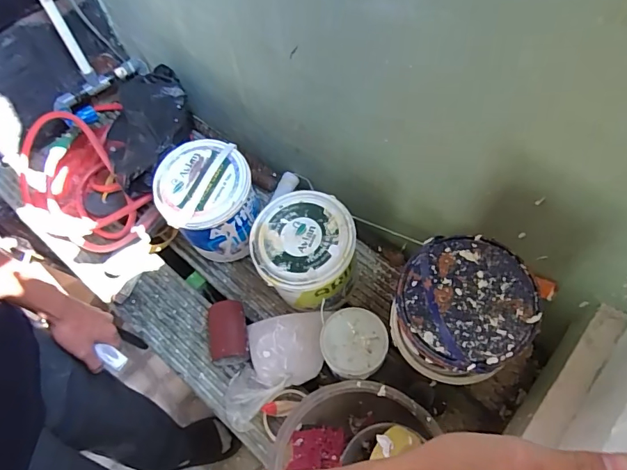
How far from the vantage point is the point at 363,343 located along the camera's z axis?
2.286 ft

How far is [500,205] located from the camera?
2.007 ft

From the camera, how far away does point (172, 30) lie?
865 mm

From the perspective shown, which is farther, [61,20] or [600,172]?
[61,20]

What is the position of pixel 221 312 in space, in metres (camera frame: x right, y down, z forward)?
(-0.176, 0.148, 0.846)

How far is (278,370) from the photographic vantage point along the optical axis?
0.76m

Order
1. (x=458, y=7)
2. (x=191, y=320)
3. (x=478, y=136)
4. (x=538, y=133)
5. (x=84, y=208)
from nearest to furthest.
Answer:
1. (x=458, y=7)
2. (x=538, y=133)
3. (x=478, y=136)
4. (x=191, y=320)
5. (x=84, y=208)

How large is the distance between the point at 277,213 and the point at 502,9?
1.502 ft

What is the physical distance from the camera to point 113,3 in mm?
962

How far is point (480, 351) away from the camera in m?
0.48

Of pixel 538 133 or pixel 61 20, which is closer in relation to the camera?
pixel 538 133

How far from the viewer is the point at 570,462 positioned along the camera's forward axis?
237mm

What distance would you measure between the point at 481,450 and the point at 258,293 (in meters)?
0.70

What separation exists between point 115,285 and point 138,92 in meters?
0.40

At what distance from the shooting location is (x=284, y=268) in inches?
28.73

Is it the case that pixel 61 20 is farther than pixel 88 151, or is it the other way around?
pixel 88 151

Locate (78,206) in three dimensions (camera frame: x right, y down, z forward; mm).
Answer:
(-531, -64, 1001)

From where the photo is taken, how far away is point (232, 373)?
0.84m

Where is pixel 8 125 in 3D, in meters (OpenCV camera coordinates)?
(-0.704, -0.252, 1.019)

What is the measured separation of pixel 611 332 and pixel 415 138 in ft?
1.18

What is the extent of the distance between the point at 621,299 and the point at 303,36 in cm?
54.2

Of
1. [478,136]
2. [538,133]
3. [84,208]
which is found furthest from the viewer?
[84,208]

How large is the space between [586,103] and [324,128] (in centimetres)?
40.2
